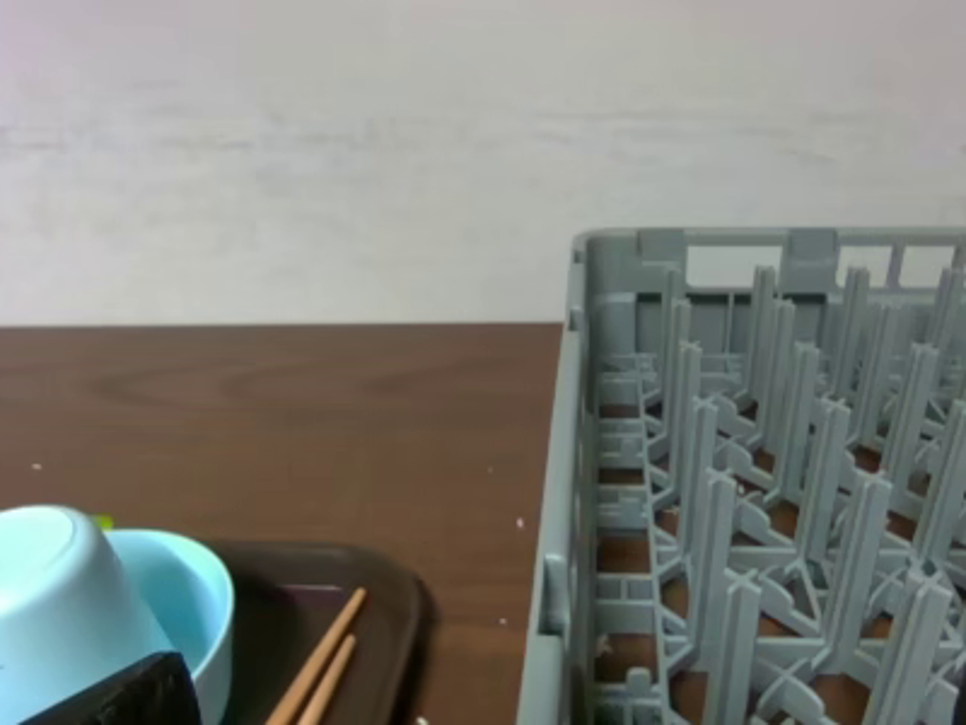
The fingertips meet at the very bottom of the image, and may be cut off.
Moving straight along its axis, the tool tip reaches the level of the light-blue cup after 0.118 m.
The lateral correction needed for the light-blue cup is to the left.
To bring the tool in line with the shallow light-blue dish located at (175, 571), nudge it left.
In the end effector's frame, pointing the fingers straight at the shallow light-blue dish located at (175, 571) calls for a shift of 0.152 m to the left and 0.106 m down.
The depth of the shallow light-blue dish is 0.307 m.
